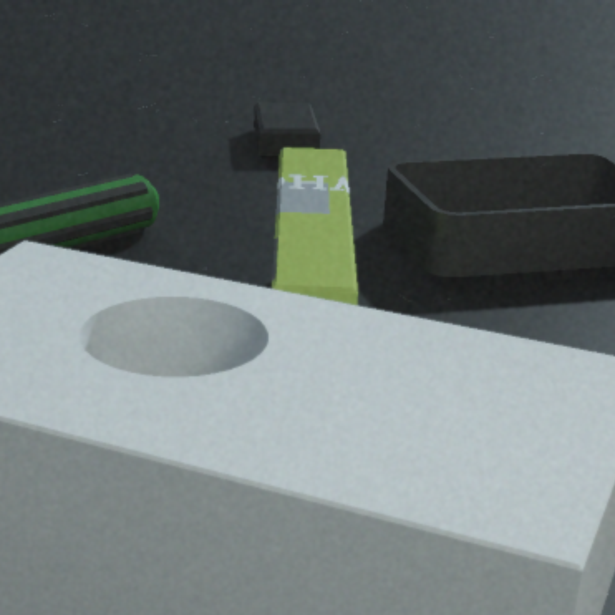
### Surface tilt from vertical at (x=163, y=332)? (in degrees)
0

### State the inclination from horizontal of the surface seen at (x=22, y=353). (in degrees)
0

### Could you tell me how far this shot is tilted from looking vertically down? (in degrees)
66

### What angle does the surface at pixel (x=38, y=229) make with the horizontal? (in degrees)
66

